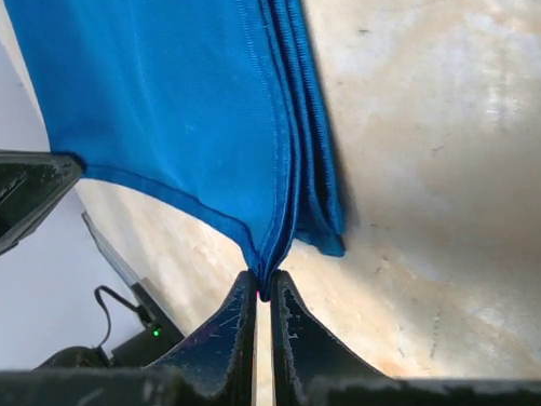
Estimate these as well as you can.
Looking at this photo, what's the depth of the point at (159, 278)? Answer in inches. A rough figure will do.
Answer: 18 inches.
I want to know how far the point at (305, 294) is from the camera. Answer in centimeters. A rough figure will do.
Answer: 18 centimeters.
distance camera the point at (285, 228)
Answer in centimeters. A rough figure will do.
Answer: 14 centimeters.
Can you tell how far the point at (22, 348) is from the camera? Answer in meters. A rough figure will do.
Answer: 0.75 meters.
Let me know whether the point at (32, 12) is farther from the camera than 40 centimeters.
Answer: No.
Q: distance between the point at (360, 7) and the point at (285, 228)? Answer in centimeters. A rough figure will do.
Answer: 7 centimeters.
